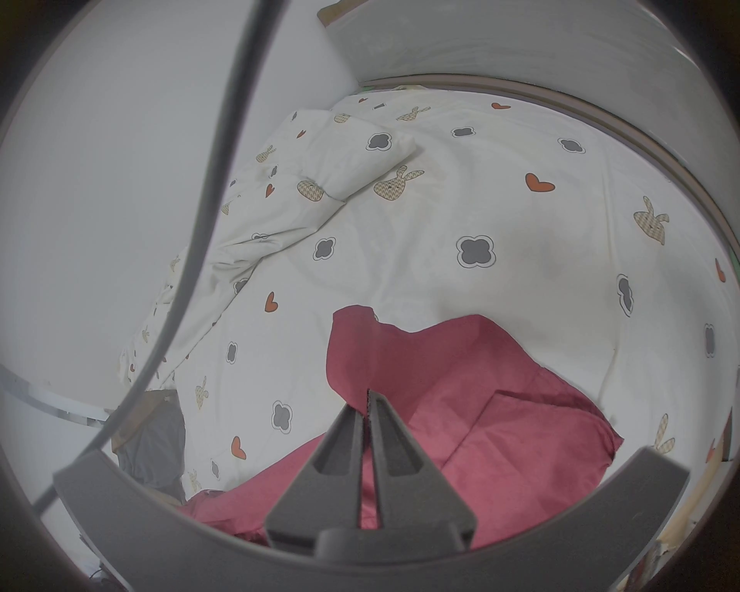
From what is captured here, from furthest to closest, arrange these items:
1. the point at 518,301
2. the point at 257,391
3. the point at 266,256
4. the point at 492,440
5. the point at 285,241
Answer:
the point at 266,256, the point at 285,241, the point at 257,391, the point at 518,301, the point at 492,440

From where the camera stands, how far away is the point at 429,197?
26.4 cm

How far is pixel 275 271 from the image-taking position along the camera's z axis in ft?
1.201

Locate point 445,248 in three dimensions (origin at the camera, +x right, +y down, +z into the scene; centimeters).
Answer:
(9.2, -5.8, 22.9)

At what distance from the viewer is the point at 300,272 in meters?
0.330

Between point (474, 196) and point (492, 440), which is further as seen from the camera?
point (474, 196)

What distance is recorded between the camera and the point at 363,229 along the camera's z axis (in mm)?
299

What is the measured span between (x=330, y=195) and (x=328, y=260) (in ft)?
0.361

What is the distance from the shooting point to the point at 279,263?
369 mm

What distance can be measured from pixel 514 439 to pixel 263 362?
1.150 feet

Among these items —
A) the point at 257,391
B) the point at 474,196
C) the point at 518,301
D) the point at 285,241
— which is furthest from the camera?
the point at 285,241

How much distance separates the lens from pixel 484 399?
151 millimetres

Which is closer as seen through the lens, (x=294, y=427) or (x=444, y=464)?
(x=444, y=464)

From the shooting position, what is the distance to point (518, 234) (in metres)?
0.193

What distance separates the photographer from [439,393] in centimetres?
16.6

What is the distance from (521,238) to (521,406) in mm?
176

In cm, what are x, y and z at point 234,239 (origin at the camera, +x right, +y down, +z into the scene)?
(-28.3, -11.8, 36.0)

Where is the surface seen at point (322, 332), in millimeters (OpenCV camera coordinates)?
(-64, 49, 265)

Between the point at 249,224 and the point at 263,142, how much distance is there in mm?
582

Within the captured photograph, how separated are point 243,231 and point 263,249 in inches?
2.51

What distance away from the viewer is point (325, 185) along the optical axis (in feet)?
0.995

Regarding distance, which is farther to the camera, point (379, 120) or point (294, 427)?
point (379, 120)

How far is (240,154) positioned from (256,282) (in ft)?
2.091
